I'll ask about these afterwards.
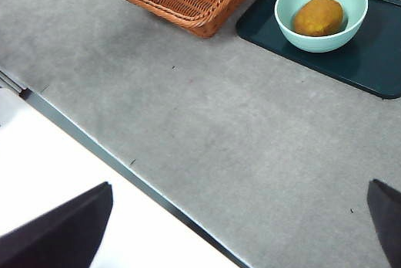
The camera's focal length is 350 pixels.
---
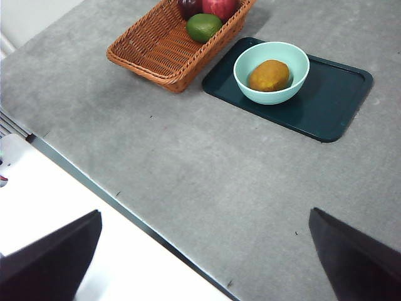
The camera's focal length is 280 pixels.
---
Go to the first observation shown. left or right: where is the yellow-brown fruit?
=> Right.
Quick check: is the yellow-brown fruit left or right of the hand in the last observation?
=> Right.
